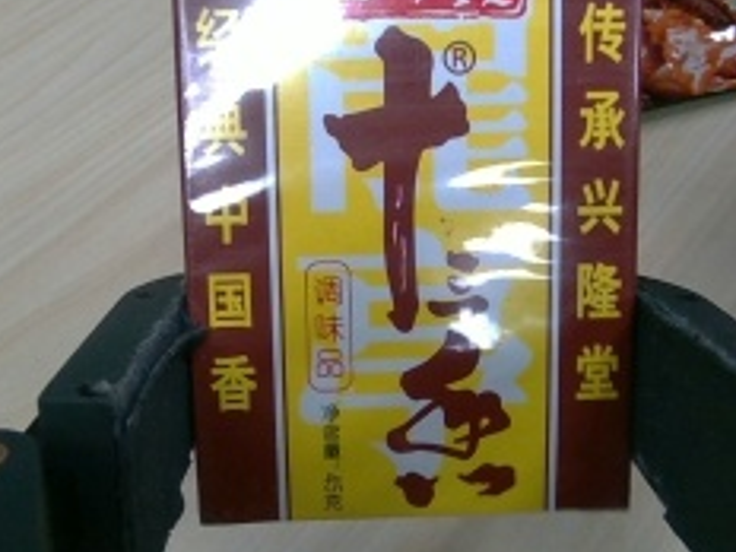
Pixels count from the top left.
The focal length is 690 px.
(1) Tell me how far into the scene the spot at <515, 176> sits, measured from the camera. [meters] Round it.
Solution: 0.08
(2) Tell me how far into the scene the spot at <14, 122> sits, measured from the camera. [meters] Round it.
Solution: 0.27
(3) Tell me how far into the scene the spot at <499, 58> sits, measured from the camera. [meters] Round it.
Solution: 0.08
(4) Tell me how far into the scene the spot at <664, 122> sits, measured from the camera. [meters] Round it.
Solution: 0.23
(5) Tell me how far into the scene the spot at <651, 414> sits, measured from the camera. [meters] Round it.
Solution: 0.08
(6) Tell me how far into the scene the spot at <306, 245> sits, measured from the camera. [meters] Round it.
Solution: 0.08
